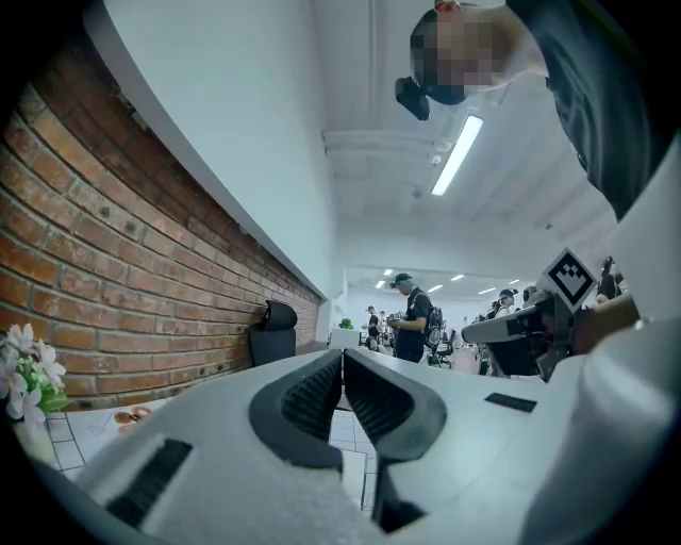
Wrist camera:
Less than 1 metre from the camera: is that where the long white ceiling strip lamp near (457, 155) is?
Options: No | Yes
No
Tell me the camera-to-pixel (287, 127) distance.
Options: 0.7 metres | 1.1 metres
0.7 metres
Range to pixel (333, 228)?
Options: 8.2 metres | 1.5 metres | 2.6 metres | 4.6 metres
2.6 metres
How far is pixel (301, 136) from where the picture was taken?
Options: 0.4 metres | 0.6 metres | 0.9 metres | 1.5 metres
0.9 metres
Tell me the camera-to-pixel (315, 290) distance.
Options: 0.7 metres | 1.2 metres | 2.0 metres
2.0 metres
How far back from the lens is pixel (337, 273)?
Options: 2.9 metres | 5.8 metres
2.9 metres
